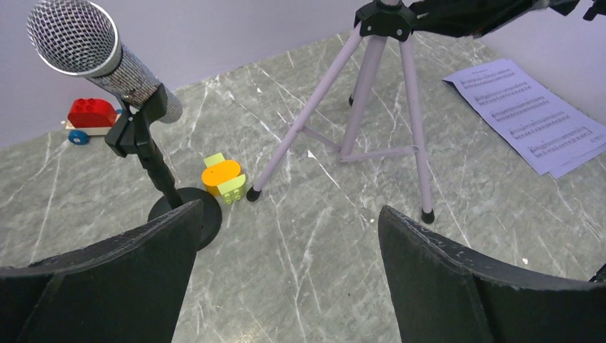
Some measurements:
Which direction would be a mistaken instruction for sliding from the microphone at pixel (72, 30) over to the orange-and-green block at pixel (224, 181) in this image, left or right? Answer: left
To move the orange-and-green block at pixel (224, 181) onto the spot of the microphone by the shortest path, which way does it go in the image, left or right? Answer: left
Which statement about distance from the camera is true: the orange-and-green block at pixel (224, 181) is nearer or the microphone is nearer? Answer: the microphone is nearer
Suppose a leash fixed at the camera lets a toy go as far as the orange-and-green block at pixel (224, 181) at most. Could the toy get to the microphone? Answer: yes
